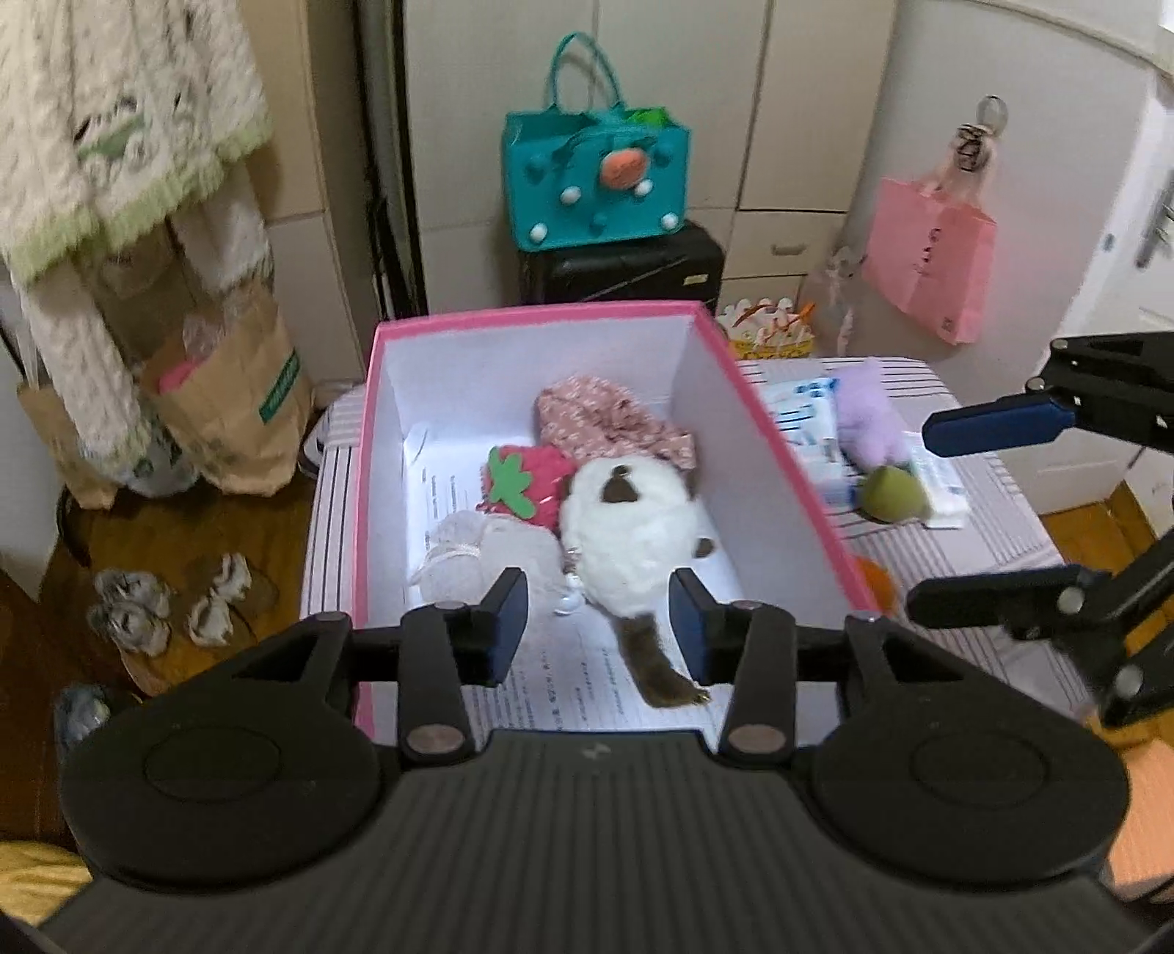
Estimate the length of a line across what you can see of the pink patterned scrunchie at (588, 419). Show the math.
Real size: about 8.5 cm
Edges: (538, 418), (669, 424)
Apparent size = sqrt((669 - 538)^2 + (424 - 418)^2) = 131 px
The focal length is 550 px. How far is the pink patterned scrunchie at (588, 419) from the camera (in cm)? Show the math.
Depth = focal length * real size / apparent size = 550 * 8.5 / 131 = 35.7 cm
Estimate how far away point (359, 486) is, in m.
0.22
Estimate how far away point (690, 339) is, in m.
0.34
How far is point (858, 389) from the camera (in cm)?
40.3
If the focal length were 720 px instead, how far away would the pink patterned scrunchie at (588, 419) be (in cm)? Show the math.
Depth = focal length * real size / apparent size = 720 * 8.5 / 131 = 46.7 cm
